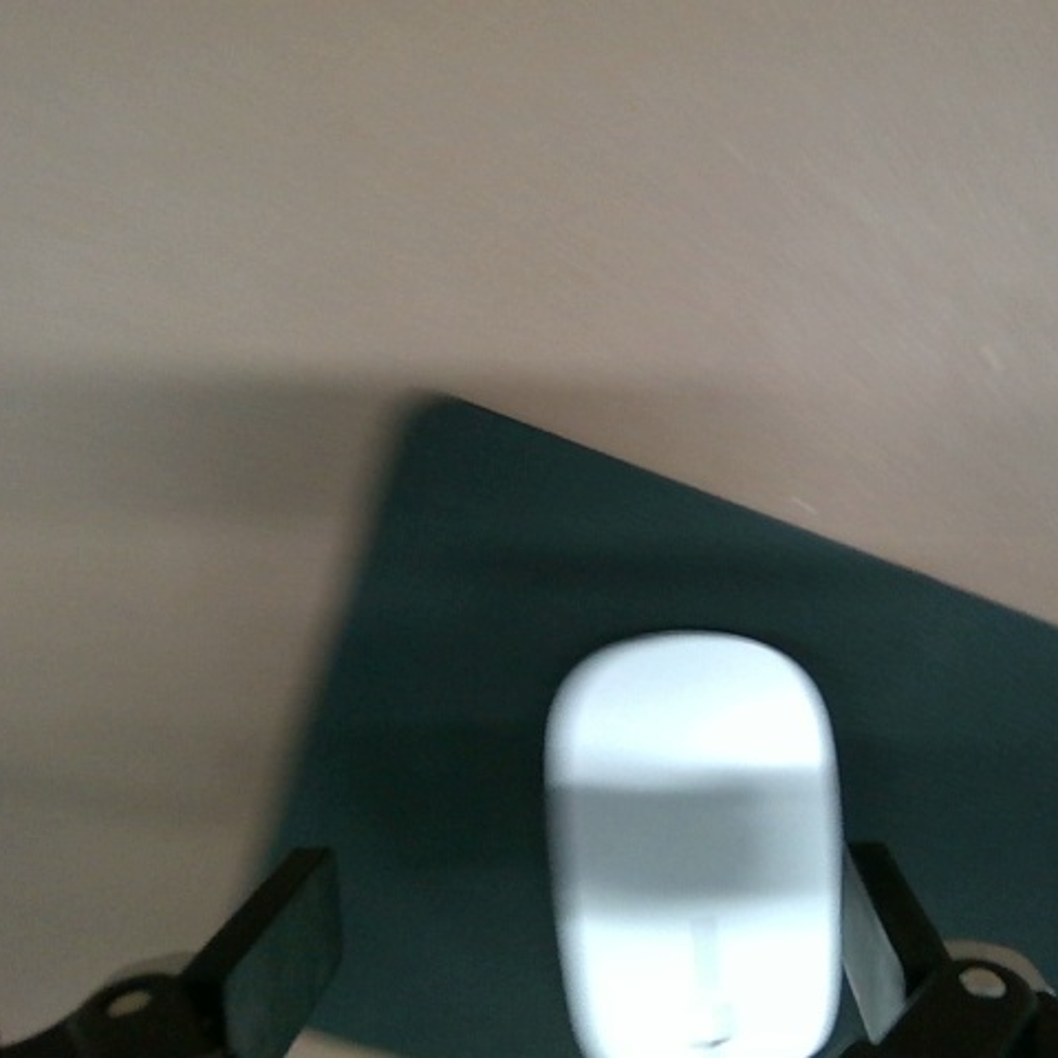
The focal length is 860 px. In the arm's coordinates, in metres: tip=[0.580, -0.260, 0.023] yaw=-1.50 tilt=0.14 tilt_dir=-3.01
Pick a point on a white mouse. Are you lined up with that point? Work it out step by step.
White mouse: at (688, 754)
Where the gripper would land: (598, 814)
Offset right in the image: about 0.020 m
Offset up in the image: about 0.014 m
Image right, in the arm's axes = (cos(yaw), sin(yaw)) = (cos(-1.50), sin(-1.50)) = (0.071, -0.997)
Image up, in the arm's axes = (-sin(yaw), cos(yaw)) = (0.997, 0.071)
Move = offset right * image right + offset up * image up = 0.020 * (0.071, -0.997) + 0.014 * (0.997, 0.071) = (0.015, -0.019) m
Target = tip + move = (0.580, -0.260) + (0.015, -0.019) = (0.595, -0.279) m
Length of the move = sqrt(0.015^2 + (-0.019)^2) = 0.024 m
Lined up (within 0.02 m)? 0.024 >= 0.02, so no
